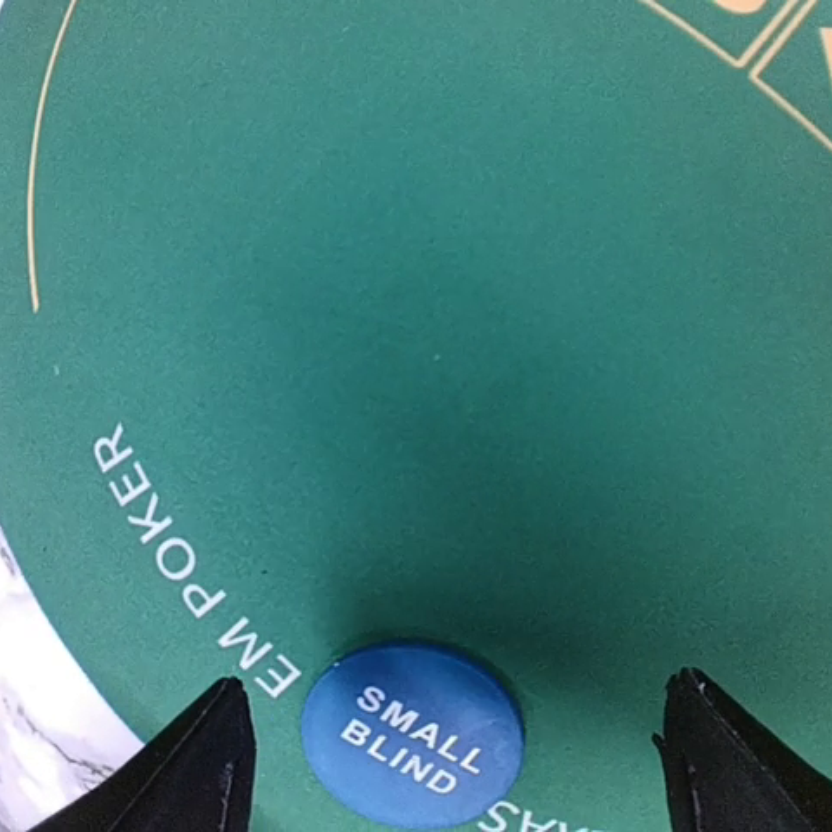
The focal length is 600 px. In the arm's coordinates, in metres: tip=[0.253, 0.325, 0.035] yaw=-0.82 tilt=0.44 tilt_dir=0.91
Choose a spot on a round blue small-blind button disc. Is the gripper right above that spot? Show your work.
Round blue small-blind button disc: at (411, 732)
Spot straight below the gripper: (466, 667)
Gap right in the image ≈ -0.011 m
Gap up in the image ≈ -0.015 m
Image right, in the arm's axes = (cos(yaw), sin(yaw)) = (cos(-0.82), sin(-0.82)) = (0.682, -0.731)
Image up, in the arm's axes = (-sin(yaw), cos(yaw)) = (0.731, 0.682)
Move = gap right * image right + gap up * image up = -0.011 * (0.682, -0.731) + (-0.015) * (0.731, 0.682) = (-0.018, -0.002) m
New position = tip + move = (0.253, 0.325) + (-0.018, -0.002) = (0.235, 0.323) m
Distance to move = sqrt((-0.018)^2 + (-0.002)^2) = 0.018 m
Lined up (within 0.02 m)? 0.018 < 0.02, so yes
